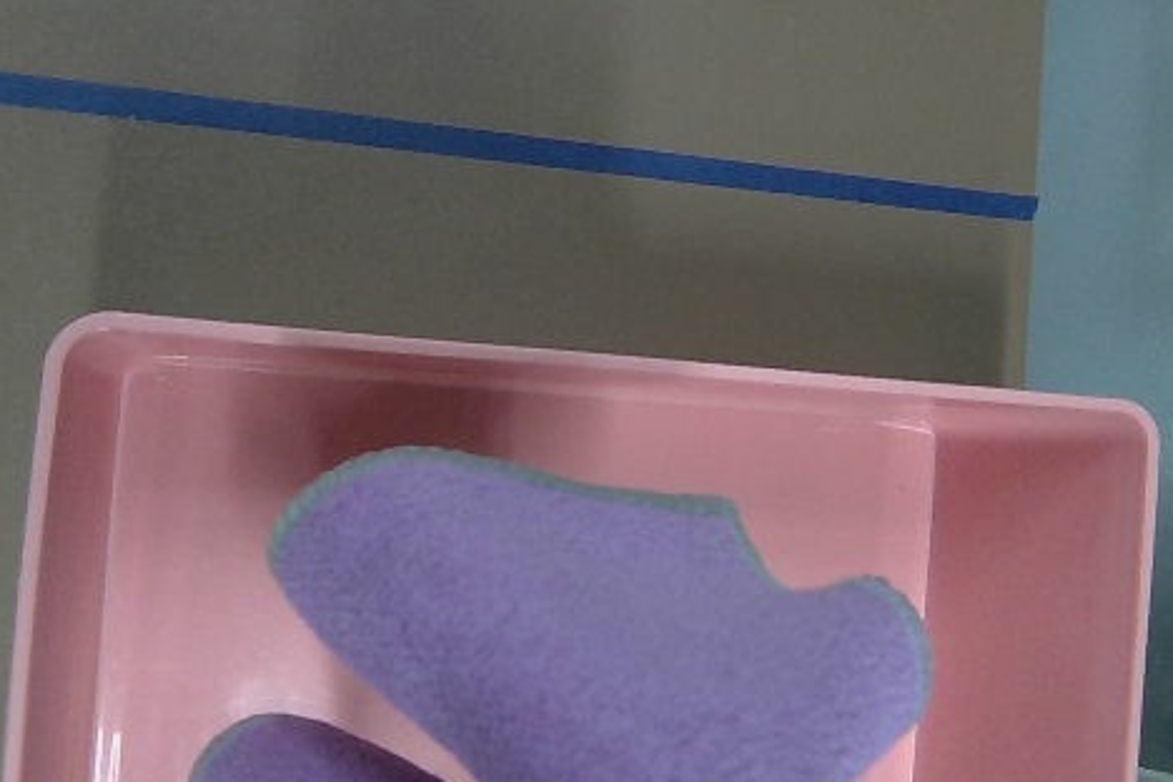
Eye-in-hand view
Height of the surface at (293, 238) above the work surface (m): 0.000
